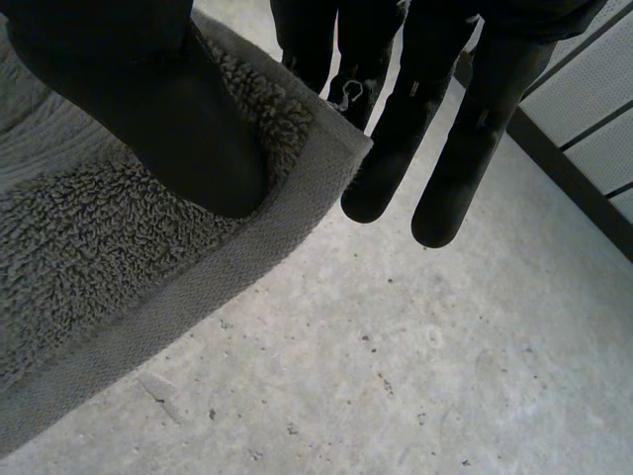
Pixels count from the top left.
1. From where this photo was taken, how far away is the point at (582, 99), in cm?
151.0 centimetres
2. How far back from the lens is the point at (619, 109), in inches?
57.8 inches
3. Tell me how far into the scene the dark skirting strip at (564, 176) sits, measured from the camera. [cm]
167.0 centimetres
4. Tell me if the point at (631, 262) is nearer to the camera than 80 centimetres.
no
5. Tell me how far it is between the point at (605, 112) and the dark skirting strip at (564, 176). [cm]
28.8 centimetres
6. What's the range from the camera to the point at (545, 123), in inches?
63.8 inches
